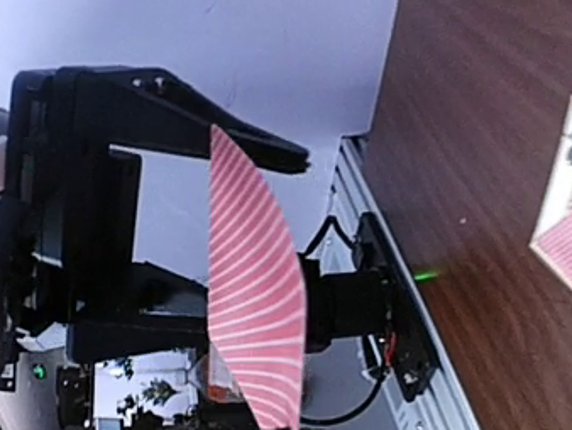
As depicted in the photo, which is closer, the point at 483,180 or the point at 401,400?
the point at 483,180

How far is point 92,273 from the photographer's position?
0.729 ft

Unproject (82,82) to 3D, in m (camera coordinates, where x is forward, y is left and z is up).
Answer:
(0.175, 0.066, 0.042)

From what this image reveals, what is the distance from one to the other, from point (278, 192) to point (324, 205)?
0.068 meters

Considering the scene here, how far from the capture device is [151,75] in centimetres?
20.9

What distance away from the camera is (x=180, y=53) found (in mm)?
576

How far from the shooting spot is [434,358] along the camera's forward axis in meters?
0.461

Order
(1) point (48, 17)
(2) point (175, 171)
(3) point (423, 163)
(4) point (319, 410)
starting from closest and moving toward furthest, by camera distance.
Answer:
(3) point (423, 163) → (1) point (48, 17) → (2) point (175, 171) → (4) point (319, 410)

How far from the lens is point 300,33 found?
57.9 cm

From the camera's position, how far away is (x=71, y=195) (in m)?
0.187

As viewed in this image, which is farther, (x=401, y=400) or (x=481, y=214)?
(x=401, y=400)

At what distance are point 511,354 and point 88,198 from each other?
0.951ft

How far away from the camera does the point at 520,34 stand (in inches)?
12.96

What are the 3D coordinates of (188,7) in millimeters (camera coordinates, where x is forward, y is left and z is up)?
(543, 98, 206)

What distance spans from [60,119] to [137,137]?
28 mm

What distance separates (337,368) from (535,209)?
1.477 feet

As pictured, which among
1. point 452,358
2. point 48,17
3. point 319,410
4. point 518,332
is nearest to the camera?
point 518,332

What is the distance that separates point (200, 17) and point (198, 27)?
0.039 feet

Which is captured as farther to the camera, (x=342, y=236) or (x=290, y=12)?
(x=342, y=236)

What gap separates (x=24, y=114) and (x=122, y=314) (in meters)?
0.081

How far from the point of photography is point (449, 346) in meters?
0.446

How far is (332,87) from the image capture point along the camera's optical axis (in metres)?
0.631

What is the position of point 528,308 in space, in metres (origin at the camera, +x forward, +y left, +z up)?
(0.338, -0.152, -0.062)
